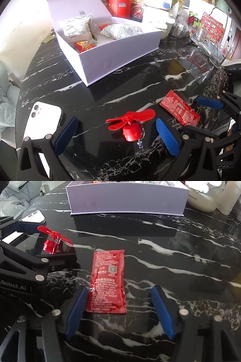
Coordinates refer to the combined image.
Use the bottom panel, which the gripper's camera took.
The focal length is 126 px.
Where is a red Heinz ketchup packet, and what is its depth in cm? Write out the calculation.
Location: (108, 280)
Edges: (90, 281), (123, 281)
Size in pixels = 123 - 90 = 33 px
True size ≈ 3.6 cm
Distance from the camera = focal length · true size / size in pixels = 126 · 3.6 / 33 = 13.7 cm
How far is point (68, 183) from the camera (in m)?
0.375
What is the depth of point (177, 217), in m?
0.218
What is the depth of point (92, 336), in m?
0.096
